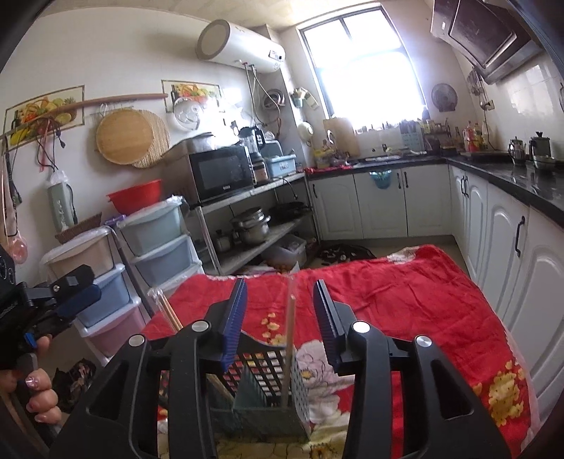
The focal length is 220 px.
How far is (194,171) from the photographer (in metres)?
0.972

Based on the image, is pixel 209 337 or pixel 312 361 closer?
pixel 209 337

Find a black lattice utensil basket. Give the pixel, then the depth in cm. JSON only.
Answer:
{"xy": [268, 395], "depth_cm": 22.9}

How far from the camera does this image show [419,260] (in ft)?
1.457

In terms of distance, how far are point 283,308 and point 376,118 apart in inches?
86.99

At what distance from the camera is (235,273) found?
1208 mm

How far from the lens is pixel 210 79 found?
1.433 meters

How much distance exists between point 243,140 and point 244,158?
253 mm

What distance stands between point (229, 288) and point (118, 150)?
99.3cm

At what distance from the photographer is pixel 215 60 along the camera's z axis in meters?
1.318

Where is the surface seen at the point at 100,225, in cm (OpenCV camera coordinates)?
(-78.6, -3.1, 70.6)

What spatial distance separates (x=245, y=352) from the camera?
0.690 feet

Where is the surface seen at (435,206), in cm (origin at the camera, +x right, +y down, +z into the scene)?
(121.9, -20.8, 137.5)

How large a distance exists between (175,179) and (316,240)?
1332 mm

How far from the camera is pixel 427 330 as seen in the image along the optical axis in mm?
261

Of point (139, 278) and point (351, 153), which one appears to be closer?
point (139, 278)

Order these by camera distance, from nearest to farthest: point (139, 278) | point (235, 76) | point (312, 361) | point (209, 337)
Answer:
point (209, 337) → point (312, 361) → point (139, 278) → point (235, 76)

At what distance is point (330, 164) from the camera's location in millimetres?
2057
